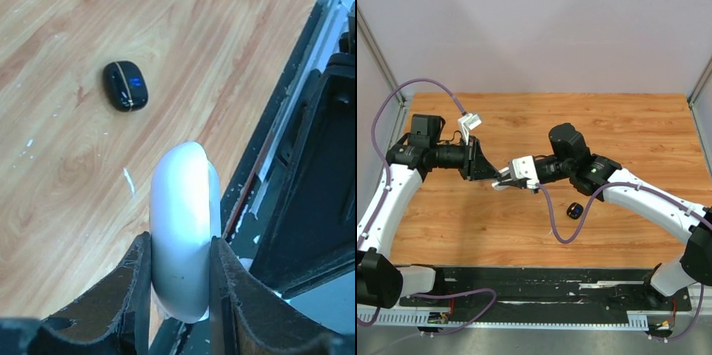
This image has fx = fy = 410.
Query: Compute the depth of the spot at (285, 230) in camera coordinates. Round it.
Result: The camera sees the spot at (285, 230) at a depth of 14 centimeters.
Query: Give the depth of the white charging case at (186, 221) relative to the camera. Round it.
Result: Measured from the camera, the white charging case at (186, 221) is 14 centimeters away.
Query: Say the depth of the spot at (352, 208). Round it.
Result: From where the picture was taken, the spot at (352, 208) is about 14 centimeters away.
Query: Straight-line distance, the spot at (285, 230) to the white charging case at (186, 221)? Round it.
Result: The estimated distance from the white charging case at (186, 221) to the spot at (285, 230) is 4 centimeters.
